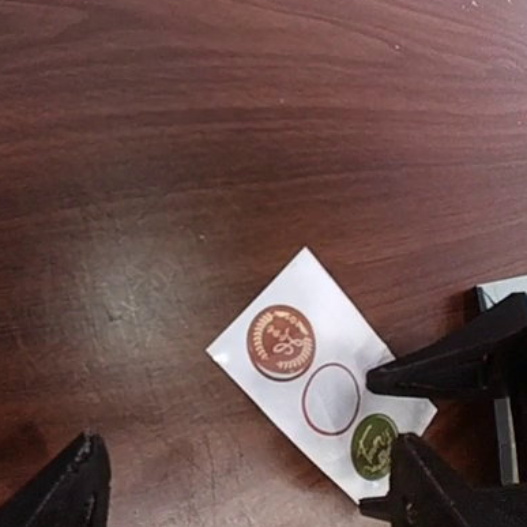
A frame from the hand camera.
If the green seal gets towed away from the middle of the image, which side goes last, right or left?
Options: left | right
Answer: left
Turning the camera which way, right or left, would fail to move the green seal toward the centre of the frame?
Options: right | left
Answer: left
